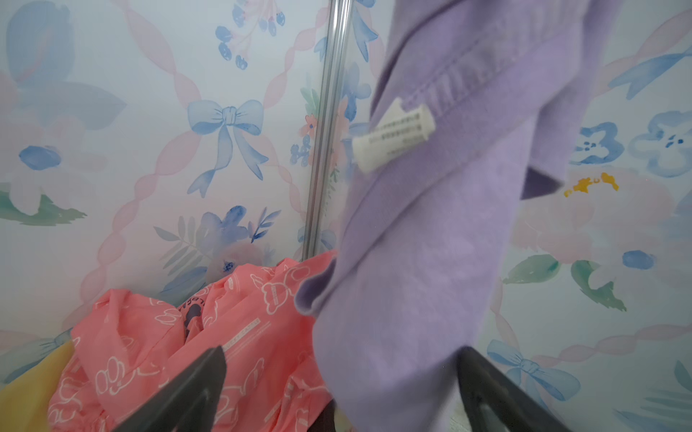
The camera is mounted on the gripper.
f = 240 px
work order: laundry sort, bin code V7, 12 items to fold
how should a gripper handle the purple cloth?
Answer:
pinch it firmly by a thick fold and lift slowly so it doesn't slip or snag.
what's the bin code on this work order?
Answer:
the bin code is V7.
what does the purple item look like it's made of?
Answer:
it looks like a soft fabric, maybe fleece or terry cloth.
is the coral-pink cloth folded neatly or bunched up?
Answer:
bunched up
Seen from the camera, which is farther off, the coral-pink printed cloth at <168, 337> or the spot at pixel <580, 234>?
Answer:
the spot at pixel <580, 234>
